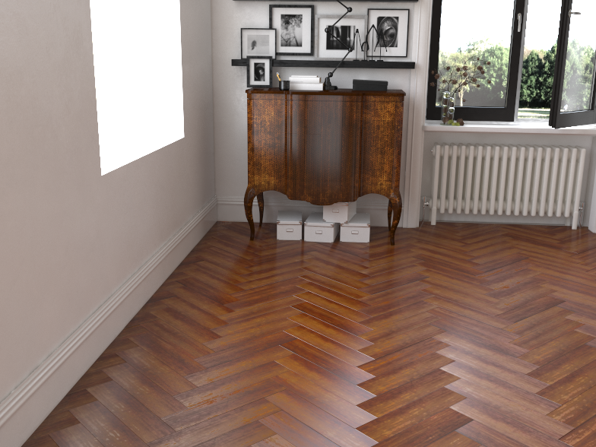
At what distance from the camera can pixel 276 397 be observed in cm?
299

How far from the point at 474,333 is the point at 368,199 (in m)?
2.45

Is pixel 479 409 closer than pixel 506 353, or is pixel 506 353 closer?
pixel 479 409

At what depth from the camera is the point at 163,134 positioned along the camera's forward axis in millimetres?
4979

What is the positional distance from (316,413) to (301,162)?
2.72 metres

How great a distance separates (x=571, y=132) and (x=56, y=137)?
4.35 metres

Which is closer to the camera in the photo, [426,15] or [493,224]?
[426,15]

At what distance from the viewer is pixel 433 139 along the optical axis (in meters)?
6.18

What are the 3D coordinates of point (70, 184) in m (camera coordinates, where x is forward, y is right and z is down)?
(3.02, -1.01, -0.17)

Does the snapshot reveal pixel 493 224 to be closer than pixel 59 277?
No

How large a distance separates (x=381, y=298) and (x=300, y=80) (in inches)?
79.1

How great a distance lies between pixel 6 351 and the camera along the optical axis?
2.51 meters

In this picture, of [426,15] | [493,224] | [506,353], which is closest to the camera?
[506,353]

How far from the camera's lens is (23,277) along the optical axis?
2.62 metres

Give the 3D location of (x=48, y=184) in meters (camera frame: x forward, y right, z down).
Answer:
(2.81, -1.03, -0.16)

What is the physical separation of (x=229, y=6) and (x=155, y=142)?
169 cm

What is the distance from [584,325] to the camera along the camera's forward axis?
3.82 metres

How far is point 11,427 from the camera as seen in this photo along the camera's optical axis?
2521 mm

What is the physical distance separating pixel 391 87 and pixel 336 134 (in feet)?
2.92

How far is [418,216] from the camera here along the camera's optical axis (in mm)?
5990

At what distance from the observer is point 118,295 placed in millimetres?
3641

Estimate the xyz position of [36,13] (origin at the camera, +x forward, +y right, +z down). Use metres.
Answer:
(2.67, -1.02, -0.82)

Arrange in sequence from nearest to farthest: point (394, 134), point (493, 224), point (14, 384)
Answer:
point (14, 384) → point (394, 134) → point (493, 224)
